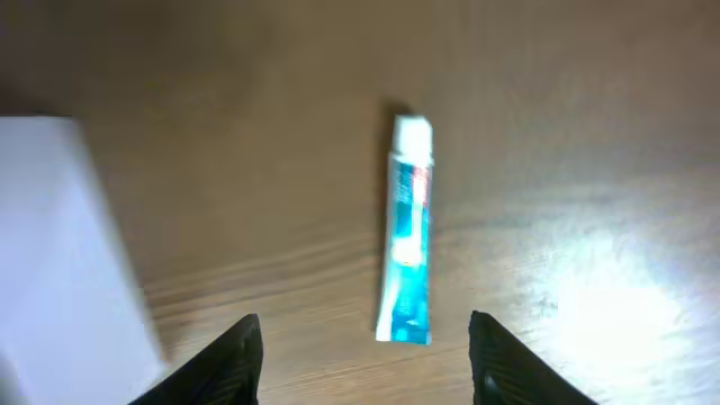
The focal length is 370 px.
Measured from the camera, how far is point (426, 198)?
7.96 inches

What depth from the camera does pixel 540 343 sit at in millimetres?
239

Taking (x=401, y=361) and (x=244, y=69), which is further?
(x=401, y=361)

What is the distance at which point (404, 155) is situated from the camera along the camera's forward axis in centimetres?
19.3

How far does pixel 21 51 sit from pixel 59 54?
24mm

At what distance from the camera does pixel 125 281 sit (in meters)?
0.253

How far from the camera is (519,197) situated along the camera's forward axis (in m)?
0.215

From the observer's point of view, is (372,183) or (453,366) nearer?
(372,183)

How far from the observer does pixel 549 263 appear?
0.224m

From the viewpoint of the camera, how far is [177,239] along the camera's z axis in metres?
0.243

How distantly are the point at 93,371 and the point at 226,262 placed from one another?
9.7cm

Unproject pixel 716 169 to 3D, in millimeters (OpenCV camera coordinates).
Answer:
(200, -18, 202)

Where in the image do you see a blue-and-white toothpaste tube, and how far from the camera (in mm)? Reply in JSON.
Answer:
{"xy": [410, 230], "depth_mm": 206}

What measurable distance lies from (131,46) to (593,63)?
26.1 centimetres

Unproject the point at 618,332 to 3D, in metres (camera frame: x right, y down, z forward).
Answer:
(0.168, 0.084, 0.232)

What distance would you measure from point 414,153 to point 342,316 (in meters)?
0.123

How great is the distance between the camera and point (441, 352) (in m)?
0.247

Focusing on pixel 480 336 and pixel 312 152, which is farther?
pixel 312 152
